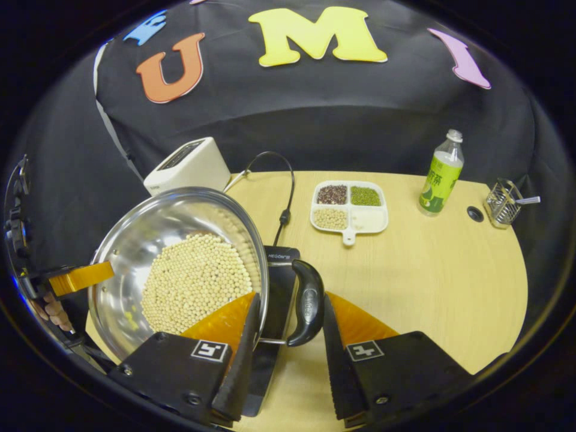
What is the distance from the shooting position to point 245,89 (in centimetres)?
44.5

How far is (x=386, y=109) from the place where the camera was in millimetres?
434

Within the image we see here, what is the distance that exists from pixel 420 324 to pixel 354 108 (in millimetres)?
605

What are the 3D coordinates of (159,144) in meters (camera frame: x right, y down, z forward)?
(-0.510, -0.329, 0.600)

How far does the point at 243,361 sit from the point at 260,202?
1.425 feet

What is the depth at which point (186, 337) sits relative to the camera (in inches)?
2.65

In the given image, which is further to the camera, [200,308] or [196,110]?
[196,110]

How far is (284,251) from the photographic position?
0.30 metres

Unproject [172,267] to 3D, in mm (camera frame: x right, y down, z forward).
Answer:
(-164, 83, 231)

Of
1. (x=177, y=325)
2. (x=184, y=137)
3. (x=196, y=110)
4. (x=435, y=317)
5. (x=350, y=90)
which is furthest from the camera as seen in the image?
(x=184, y=137)

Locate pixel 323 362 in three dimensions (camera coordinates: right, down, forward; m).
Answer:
(0.050, 0.233, 0.194)

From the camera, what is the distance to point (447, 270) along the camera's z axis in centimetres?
25.5

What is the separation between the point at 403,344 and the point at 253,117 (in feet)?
2.12

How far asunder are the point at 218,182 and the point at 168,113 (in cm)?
37.6

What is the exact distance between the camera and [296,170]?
0.67 metres

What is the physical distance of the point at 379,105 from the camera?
43.1 cm

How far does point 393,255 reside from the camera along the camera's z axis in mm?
311

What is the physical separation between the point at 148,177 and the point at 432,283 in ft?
2.06

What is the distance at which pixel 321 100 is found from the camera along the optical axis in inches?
18.05

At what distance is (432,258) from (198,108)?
0.77 metres

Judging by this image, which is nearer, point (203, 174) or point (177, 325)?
point (177, 325)

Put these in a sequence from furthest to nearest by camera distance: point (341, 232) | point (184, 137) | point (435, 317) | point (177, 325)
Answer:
point (184, 137)
point (341, 232)
point (435, 317)
point (177, 325)

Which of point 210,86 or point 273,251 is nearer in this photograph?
point 273,251
